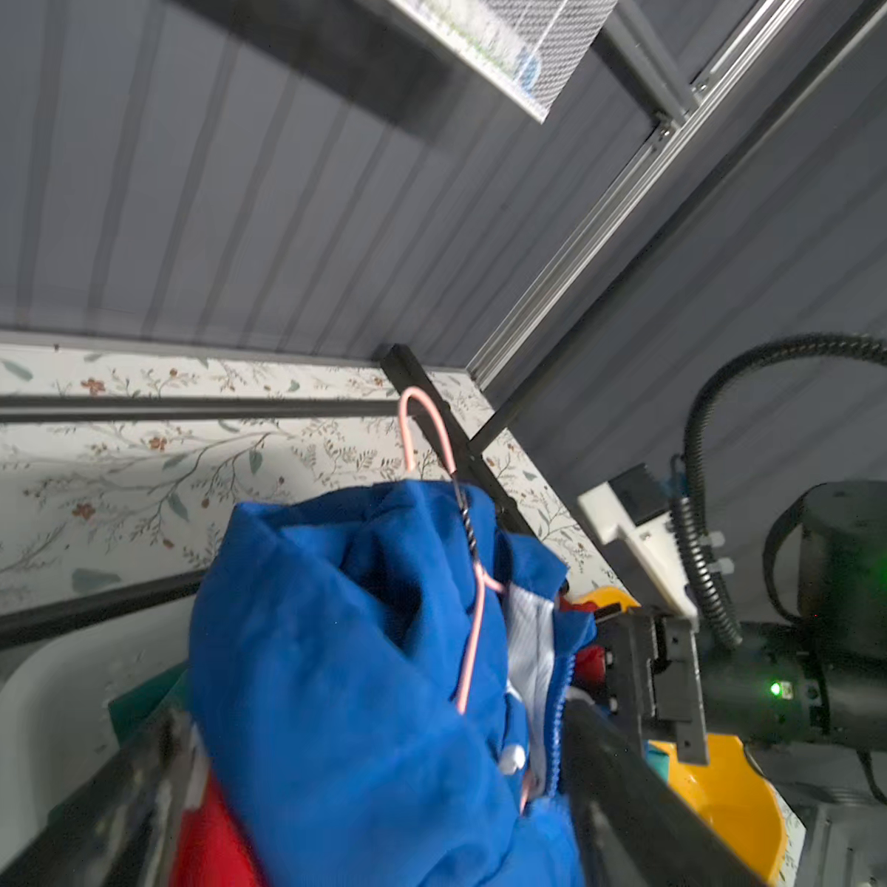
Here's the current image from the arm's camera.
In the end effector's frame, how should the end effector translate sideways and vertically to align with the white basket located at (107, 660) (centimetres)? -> 12 centimetres left, then 10 centimetres down
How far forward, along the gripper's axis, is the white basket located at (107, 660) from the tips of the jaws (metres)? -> 0.10 metres
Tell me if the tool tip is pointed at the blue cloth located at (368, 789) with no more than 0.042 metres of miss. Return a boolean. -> False
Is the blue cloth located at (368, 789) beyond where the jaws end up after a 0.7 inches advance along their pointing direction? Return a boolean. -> True
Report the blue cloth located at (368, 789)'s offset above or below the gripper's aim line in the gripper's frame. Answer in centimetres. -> 7 centimetres down
